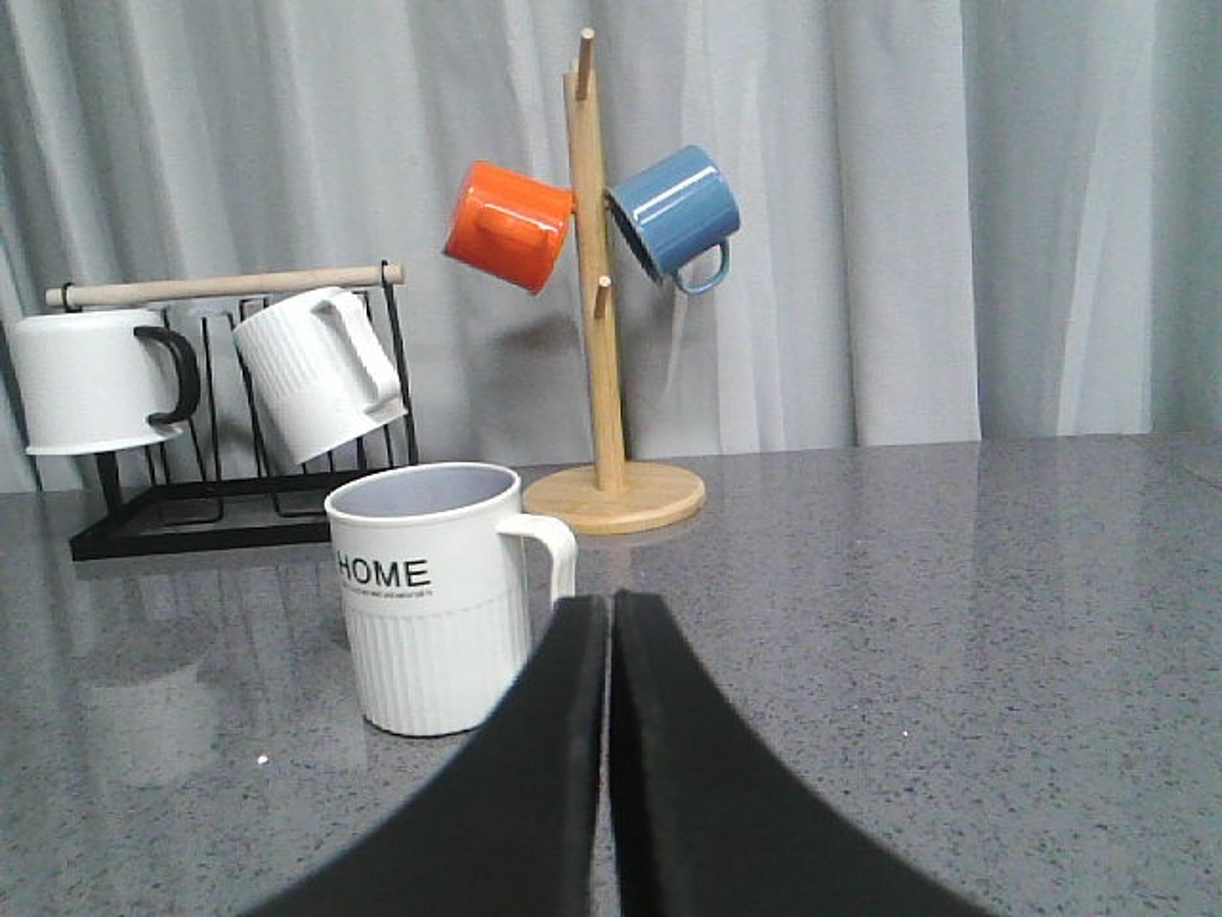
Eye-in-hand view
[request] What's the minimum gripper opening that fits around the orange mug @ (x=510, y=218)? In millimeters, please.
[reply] 74 mm
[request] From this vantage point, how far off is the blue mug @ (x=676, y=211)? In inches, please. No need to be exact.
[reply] 24 in
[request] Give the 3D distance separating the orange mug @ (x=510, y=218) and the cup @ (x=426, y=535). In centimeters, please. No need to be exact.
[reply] 32 cm
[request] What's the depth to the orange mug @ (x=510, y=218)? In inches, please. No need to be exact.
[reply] 25 in
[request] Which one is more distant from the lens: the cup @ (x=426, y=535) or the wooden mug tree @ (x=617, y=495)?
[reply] The wooden mug tree
